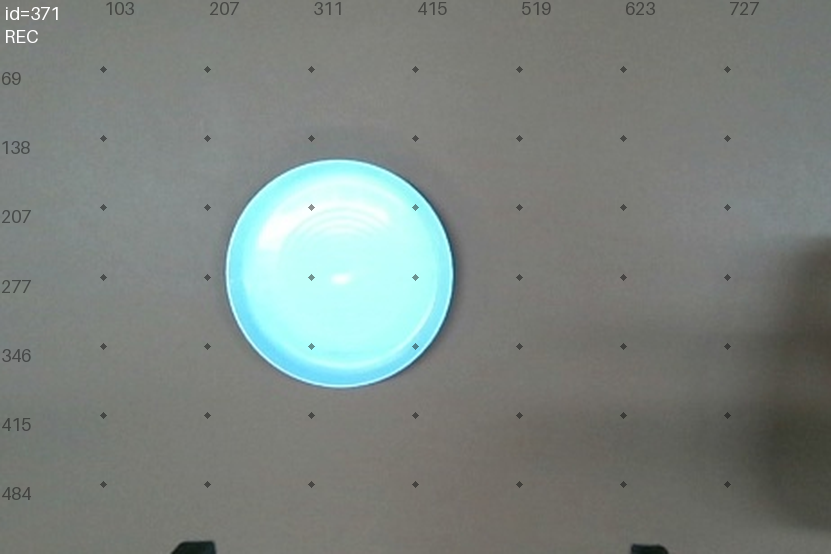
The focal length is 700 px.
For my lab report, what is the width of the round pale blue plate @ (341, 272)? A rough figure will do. approximately 7 inches
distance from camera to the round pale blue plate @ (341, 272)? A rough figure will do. approximately 23 inches
